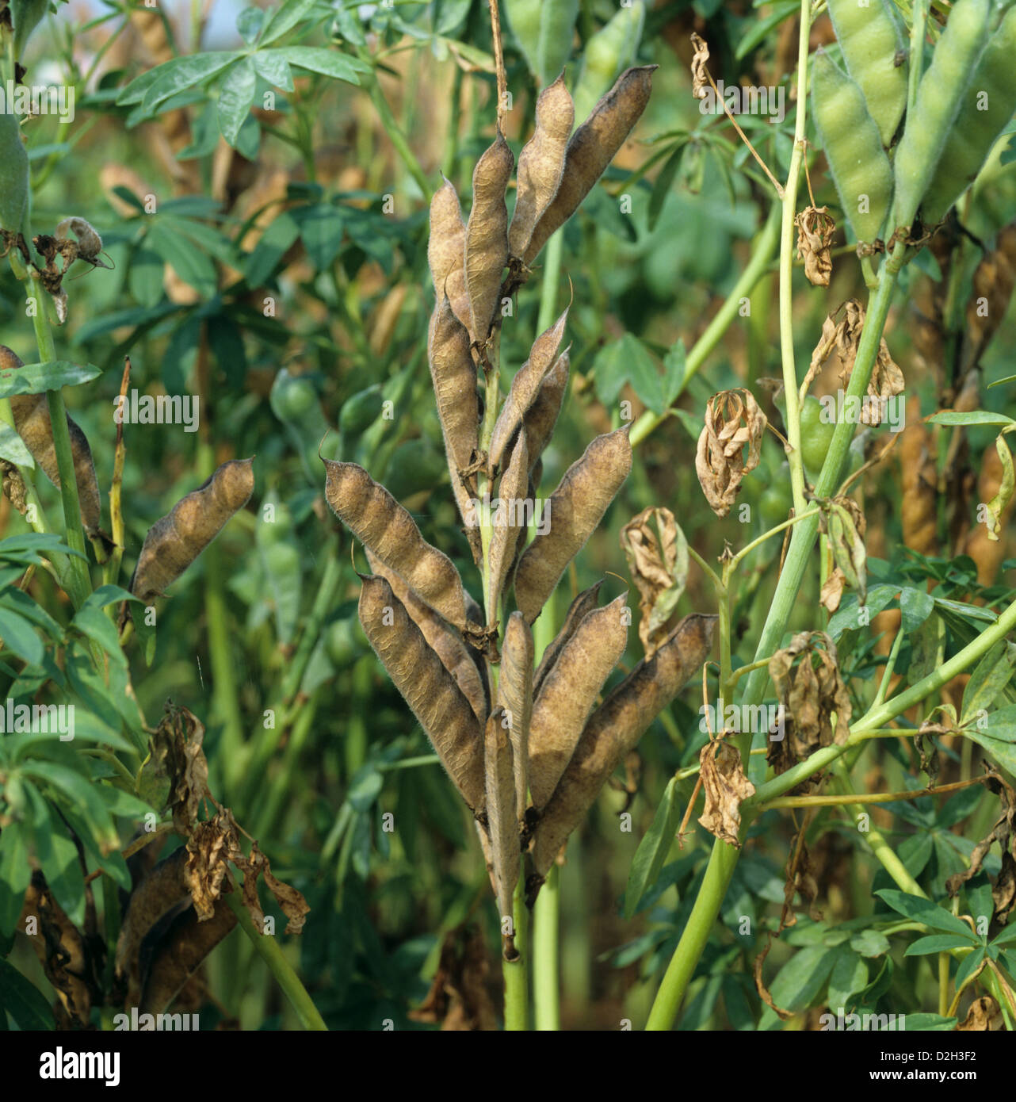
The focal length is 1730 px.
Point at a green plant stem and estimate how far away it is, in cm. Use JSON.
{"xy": [721, 318], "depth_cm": 68.9}
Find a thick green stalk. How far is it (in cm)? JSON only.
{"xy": [279, 968], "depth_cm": 52.7}
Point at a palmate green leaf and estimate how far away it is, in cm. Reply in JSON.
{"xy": [652, 848], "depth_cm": 53.7}
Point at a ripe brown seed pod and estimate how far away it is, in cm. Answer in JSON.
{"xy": [618, 732], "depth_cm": 53.0}
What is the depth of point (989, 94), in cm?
48.6
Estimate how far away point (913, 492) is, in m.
0.725
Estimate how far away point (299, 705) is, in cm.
76.7
